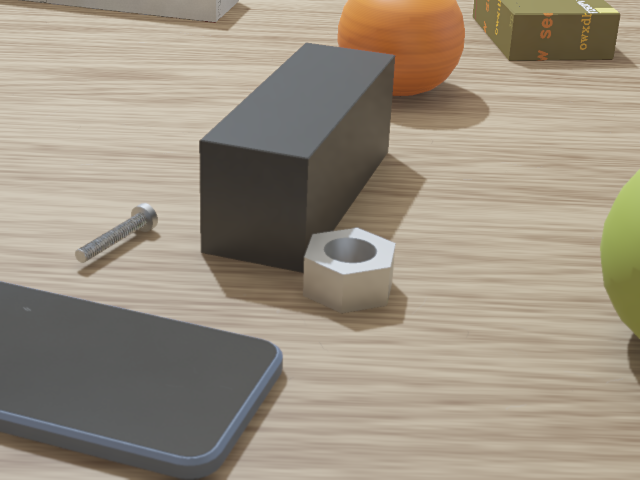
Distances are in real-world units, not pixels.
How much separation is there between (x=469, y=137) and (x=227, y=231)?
174 mm

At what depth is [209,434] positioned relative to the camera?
0.348 meters

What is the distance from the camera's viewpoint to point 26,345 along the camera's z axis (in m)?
0.386

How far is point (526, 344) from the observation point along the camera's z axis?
0.413 metres

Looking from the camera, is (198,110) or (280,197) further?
(198,110)

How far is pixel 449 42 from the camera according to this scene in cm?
59.5

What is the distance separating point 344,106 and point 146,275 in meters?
0.107

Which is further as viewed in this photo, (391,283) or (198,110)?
(198,110)

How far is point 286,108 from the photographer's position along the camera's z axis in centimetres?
47.1

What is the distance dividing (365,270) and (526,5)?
0.320 m

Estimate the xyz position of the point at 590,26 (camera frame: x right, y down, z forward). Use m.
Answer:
(0.159, -0.125, 0.678)

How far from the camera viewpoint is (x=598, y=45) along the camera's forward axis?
685 mm

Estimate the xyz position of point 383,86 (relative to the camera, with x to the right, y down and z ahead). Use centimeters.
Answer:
(2.9, -7.0, 52.3)

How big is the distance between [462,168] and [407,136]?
0.043 m

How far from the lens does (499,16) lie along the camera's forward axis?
0.696 m

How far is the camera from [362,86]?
0.497 metres

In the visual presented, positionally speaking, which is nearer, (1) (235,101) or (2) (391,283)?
(2) (391,283)

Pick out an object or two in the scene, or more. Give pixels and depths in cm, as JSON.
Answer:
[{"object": "bolt", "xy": [121, 231], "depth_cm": 46.2}, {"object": "box", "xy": [550, 28], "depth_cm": 67.6}]
